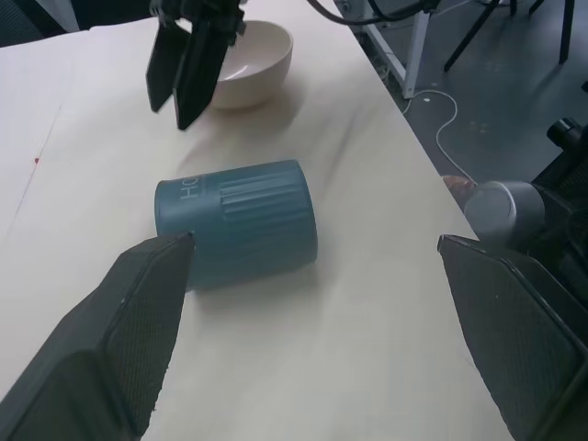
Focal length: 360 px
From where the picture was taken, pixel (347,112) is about 36 cm away.
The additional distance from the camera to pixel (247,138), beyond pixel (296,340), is 13 cm.
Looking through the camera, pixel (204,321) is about 23 cm away.
